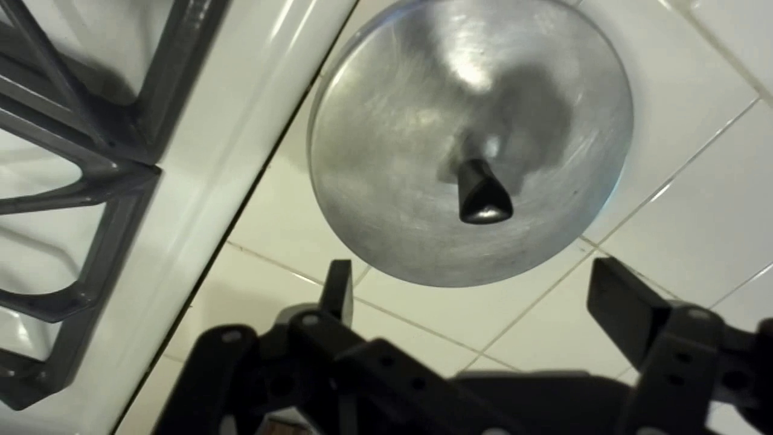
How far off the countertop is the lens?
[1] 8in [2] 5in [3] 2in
1

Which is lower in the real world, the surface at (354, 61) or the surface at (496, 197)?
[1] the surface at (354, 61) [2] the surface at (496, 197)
1

